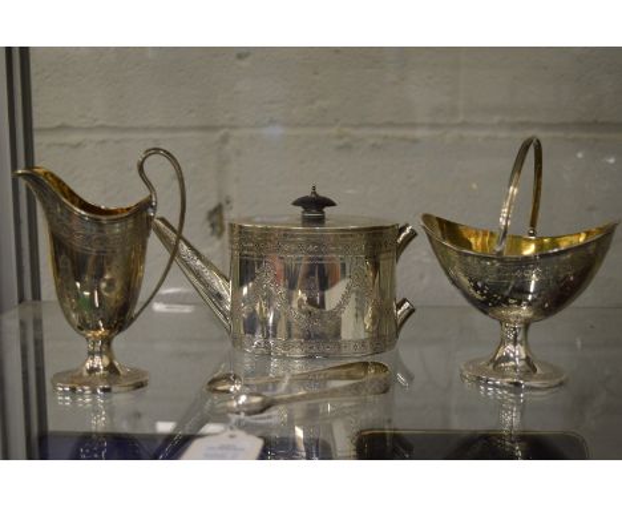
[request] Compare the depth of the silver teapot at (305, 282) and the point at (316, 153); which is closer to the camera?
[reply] The silver teapot at (305, 282).
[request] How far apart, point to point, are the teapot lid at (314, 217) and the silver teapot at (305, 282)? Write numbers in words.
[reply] Six centimetres.
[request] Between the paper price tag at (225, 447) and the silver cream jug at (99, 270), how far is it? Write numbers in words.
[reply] Eighteen centimetres.
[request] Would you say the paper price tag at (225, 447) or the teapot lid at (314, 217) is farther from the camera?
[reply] The teapot lid.
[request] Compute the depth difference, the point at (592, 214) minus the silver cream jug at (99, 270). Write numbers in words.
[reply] Thirty centimetres.
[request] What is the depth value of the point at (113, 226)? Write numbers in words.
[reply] Ninety-one centimetres.
